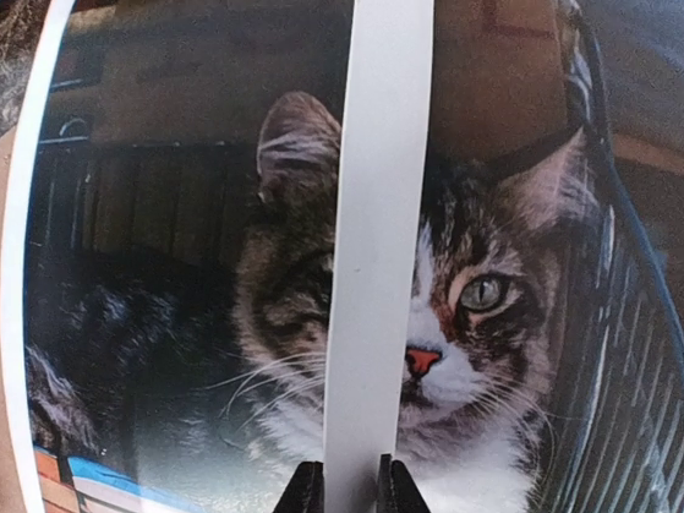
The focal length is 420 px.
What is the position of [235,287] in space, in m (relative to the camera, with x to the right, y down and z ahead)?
(-0.032, 0.009, 0.124)

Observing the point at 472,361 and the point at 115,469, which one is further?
the point at 115,469

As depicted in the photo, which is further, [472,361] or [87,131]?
[87,131]

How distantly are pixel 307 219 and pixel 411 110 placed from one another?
4.3cm

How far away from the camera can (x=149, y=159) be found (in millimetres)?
131

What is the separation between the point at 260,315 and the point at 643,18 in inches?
6.43

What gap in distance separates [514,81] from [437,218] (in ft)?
0.158

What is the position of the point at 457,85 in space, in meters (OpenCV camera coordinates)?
(0.033, -0.050, 0.112)

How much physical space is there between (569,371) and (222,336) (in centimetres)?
10.4

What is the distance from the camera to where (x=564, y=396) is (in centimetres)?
10.4

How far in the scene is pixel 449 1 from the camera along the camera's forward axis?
4.48 inches

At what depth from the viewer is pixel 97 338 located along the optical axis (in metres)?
0.134

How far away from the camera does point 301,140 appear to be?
0.121 m

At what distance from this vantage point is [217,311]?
125 millimetres

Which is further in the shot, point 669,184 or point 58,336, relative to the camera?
point 58,336

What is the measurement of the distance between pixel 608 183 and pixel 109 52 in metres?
0.185

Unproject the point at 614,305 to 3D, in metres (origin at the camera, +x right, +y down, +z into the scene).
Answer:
(0.078, 0.014, 0.102)

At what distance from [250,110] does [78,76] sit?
8.8 cm

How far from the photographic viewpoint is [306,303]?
119 mm

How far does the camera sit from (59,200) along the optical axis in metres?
0.139

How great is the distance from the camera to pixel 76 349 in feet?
0.447
